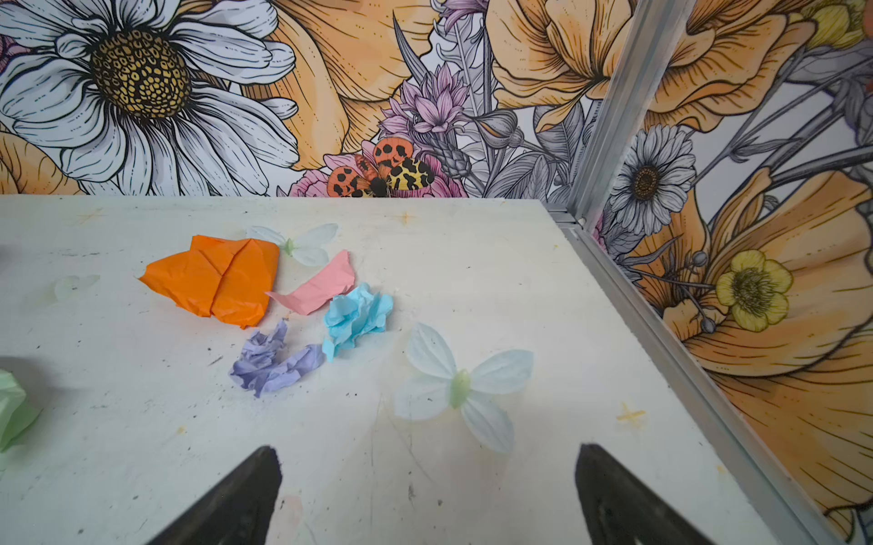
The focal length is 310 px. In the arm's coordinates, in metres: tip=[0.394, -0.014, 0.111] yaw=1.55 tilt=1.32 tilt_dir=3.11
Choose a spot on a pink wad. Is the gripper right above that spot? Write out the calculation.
Pink wad: at (332, 282)
Going straight down, the gripper lands: below the image
Offset right in the image ≈ -0.086 m
Offset up in the image ≈ 0.191 m
Image right, in the arm's axes = (cos(yaw), sin(yaw)) = (cos(1.55), sin(1.55)) = (0.021, 1.000)
Image up, in the arm's axes = (-sin(yaw), cos(yaw)) = (-1.000, 0.021)
Move = offset right × image right + offset up × image up = -0.086 × (0.021, 1.000) + 0.191 × (-1.000, 0.021) = (-0.193, -0.082) m
Target = tip + move = (0.394, -0.014) + (-0.193, -0.082) = (0.201, -0.096) m
Length of the move = √((-0.193)² + (-0.082)²) = 0.210 m
Lined up (within 0.02 m)? 0.210 ≥ 0.02, so no
